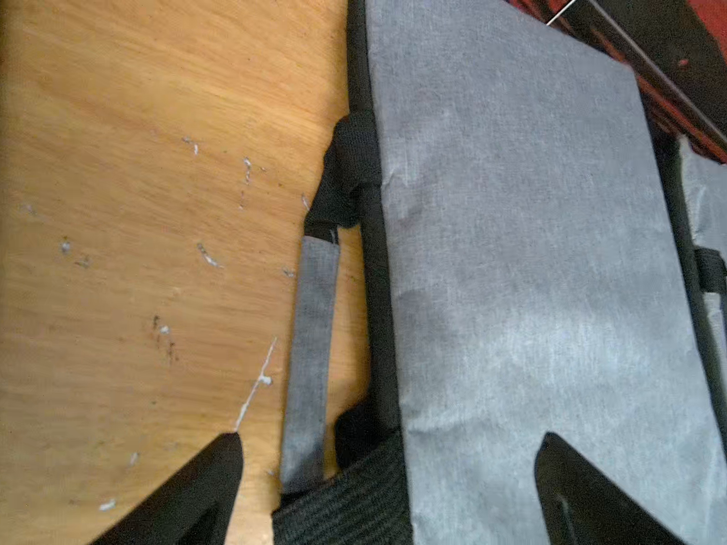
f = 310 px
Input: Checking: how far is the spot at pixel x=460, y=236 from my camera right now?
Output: 14.5 centimetres
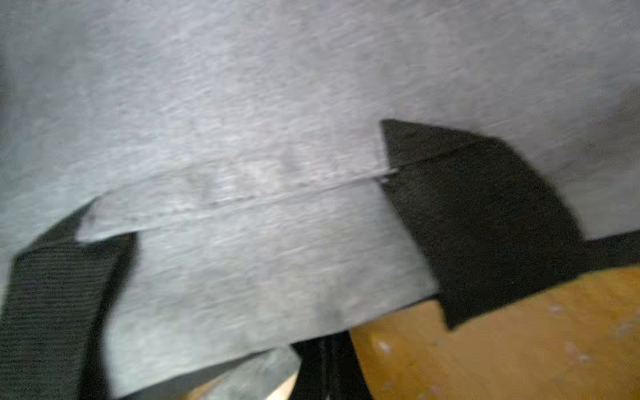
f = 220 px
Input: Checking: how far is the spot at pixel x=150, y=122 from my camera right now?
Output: 8.1 centimetres
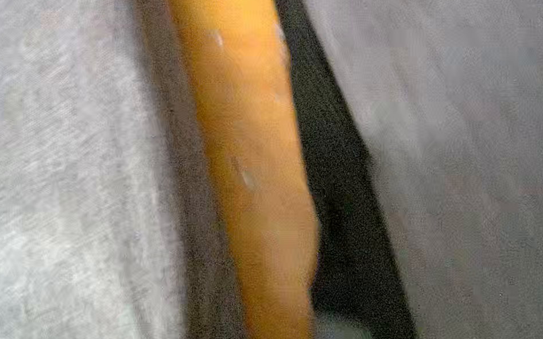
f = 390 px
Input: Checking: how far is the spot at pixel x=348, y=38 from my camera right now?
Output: 9.3 centimetres
